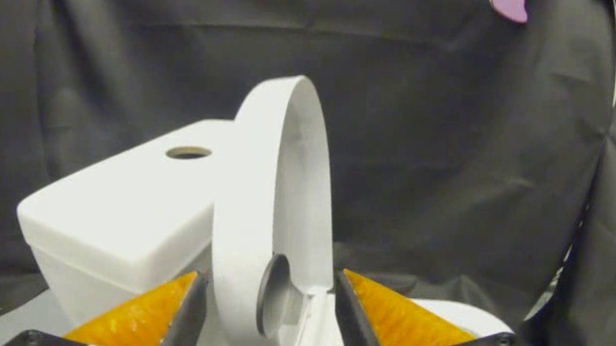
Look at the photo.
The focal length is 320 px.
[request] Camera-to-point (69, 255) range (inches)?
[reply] 6.4
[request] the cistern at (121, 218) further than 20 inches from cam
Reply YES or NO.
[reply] NO.
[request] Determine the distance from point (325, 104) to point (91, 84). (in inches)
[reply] 31.0
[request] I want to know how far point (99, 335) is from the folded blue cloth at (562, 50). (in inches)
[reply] Not in view.
